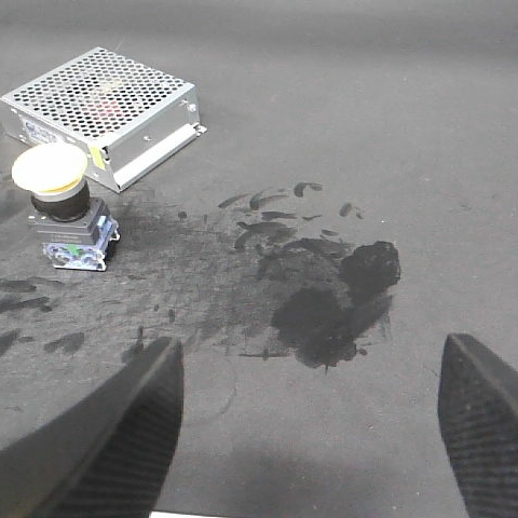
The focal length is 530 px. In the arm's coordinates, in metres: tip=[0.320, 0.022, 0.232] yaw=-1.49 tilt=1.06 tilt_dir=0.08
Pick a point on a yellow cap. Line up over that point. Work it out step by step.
Yellow cap: pixel (50, 167)
Where the gripper would land: below the picture
Gap right in the picture ≈ -0.141 m
Gap up in the picture ≈ 0.166 m
Picture right, in the arm's axes = (cos(yaw), sin(yaw)) = (cos(-1.49), sin(-1.49)) = (0.081, -0.997)
Picture up, in the arm's axes = (-sin(yaw), cos(yaw)) = (0.997, 0.081)
Move = gap right · picture right + gap up · picture up = -0.141 · (0.081, -0.997) + 0.166 · (0.997, 0.081) = (0.154, 0.154) m
Goal = tip + move = (0.320, 0.022) + (0.154, 0.154) = (0.474, 0.176) m
Distance to move = √(0.154² + 0.154²) = 0.218 m
Already lined up (within 0.02 m)? 0.218 ≥ 0.02, so no
